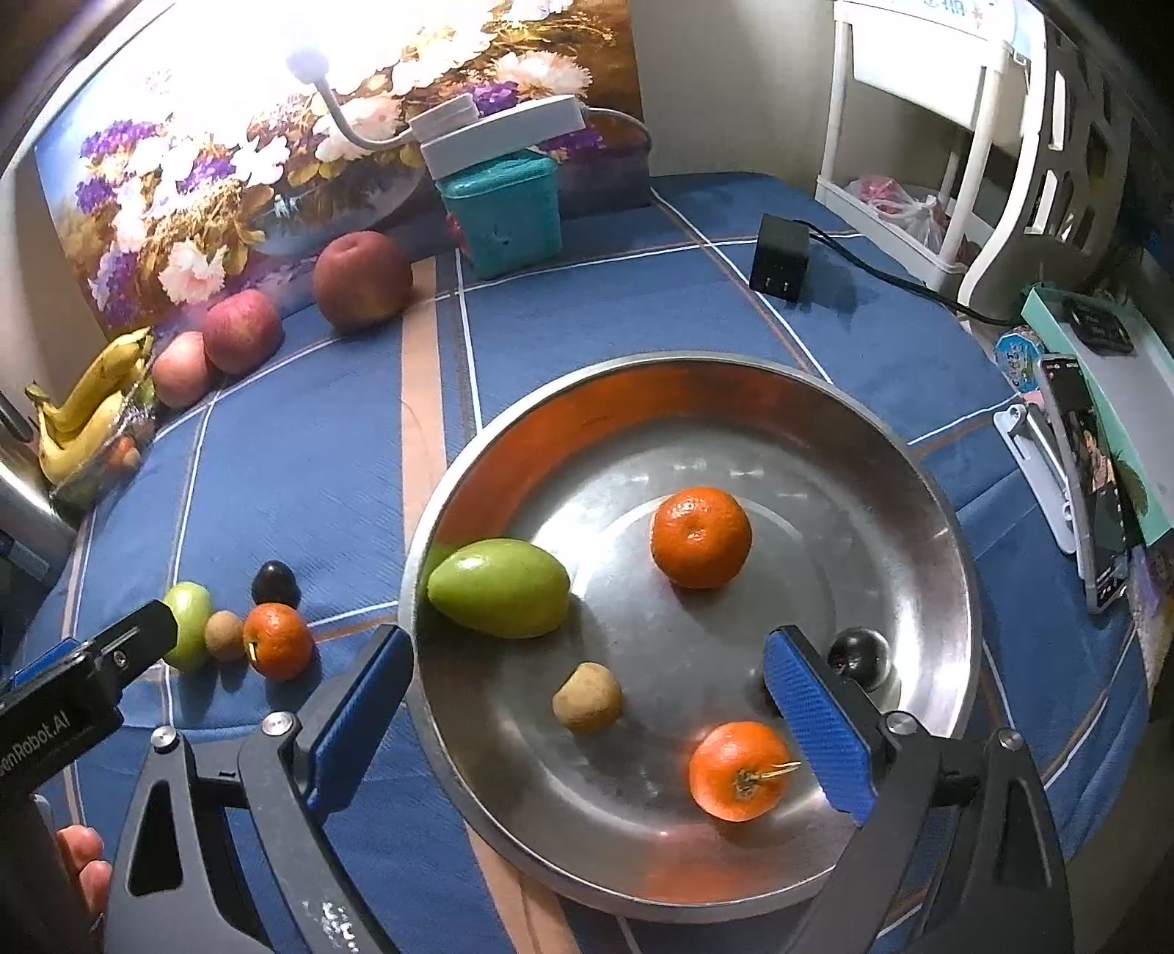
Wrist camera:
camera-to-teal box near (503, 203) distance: 0.256 meters
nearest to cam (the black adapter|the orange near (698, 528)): the orange
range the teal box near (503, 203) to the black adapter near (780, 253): 0.190 meters
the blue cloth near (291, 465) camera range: 0.236 meters
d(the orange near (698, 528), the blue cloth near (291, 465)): 0.238 meters
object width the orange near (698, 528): 0.038 meters
